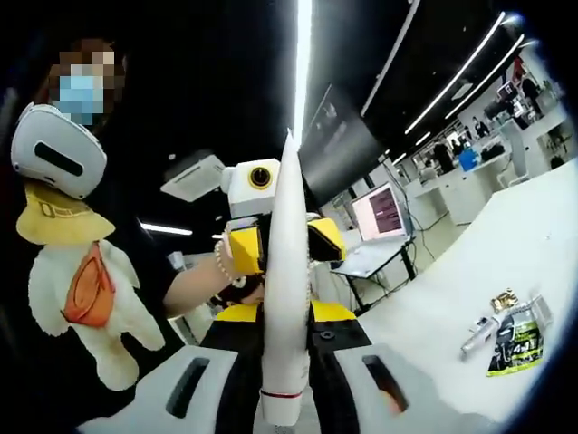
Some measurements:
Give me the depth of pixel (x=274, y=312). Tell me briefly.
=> 8.7 cm from the camera.
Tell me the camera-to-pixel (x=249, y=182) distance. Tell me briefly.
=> Approximately 20.6 cm.
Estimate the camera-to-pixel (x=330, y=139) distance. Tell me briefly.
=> Somewhere near 76.9 cm.
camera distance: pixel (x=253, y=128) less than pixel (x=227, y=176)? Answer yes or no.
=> no
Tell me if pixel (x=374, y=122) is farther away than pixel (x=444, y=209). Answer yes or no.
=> yes
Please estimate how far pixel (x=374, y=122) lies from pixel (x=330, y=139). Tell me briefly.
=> ~409.5 cm
